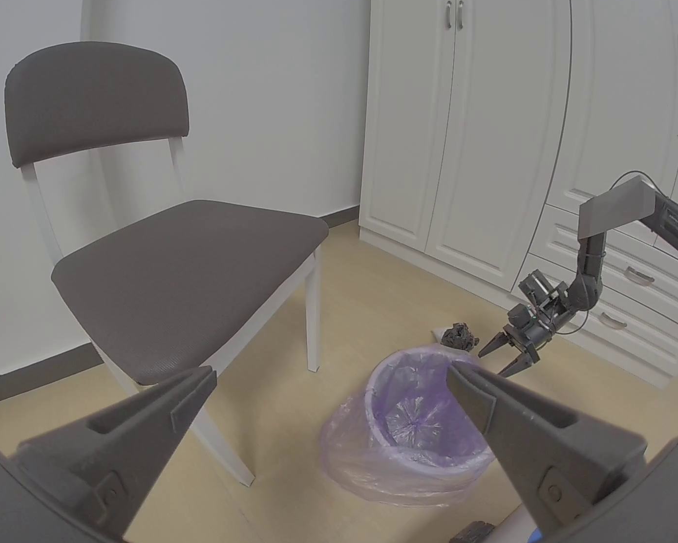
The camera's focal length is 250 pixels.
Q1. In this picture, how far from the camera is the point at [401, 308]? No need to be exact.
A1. About 93 centimeters.

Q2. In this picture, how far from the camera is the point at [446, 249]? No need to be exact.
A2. About 102 centimeters.

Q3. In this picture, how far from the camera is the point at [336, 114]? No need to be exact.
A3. About 115 centimeters.

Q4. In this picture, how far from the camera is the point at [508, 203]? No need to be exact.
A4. About 77 centimeters.

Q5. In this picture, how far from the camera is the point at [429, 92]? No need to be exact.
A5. About 79 centimeters.

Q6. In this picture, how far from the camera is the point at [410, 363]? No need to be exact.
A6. About 44 centimeters.

